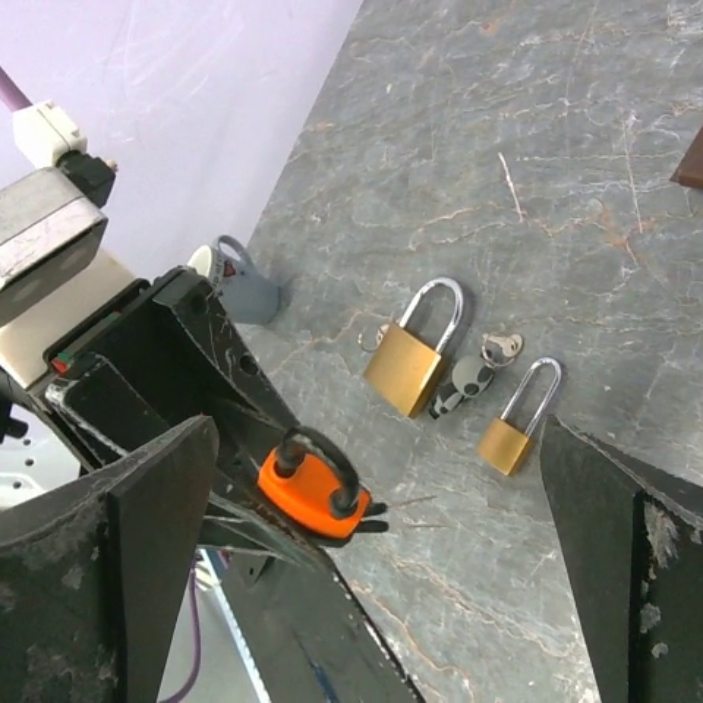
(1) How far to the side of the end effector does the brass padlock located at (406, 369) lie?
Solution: Right by 1.8 centimeters
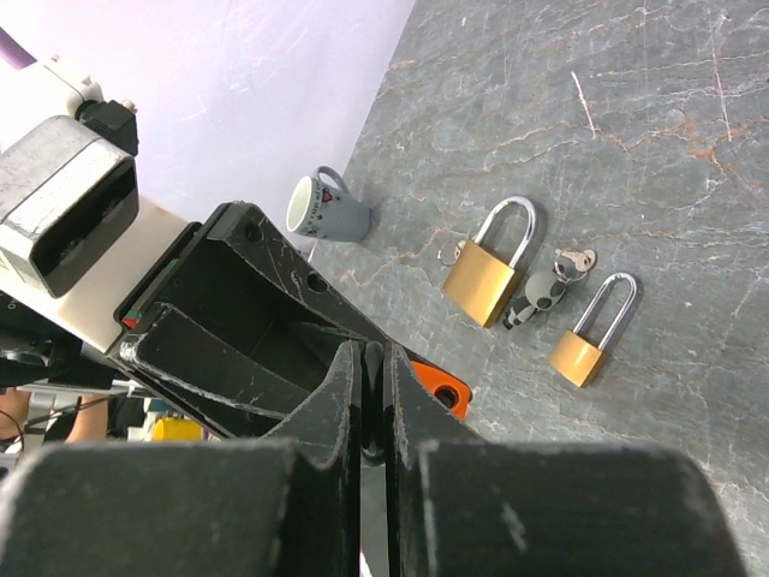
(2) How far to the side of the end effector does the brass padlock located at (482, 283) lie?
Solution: Right by 8.2 centimeters
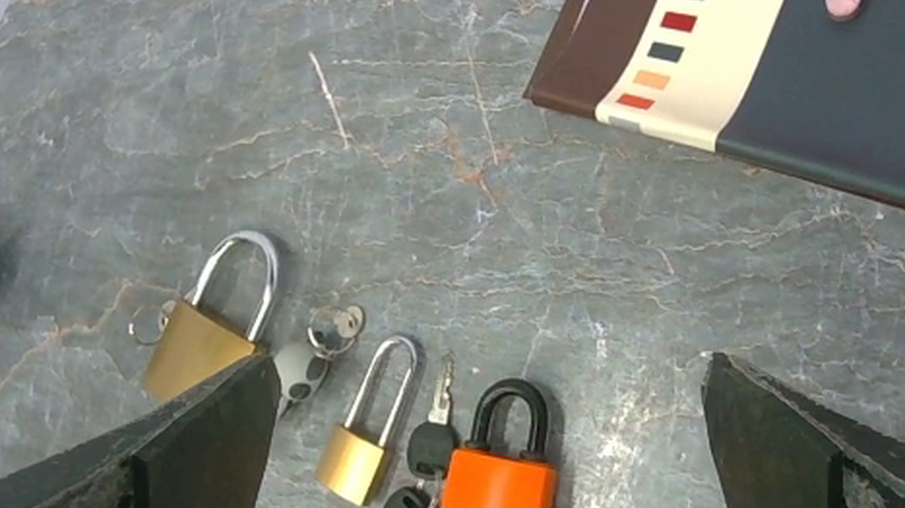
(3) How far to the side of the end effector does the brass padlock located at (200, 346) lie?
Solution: Left by 14.9 centimeters
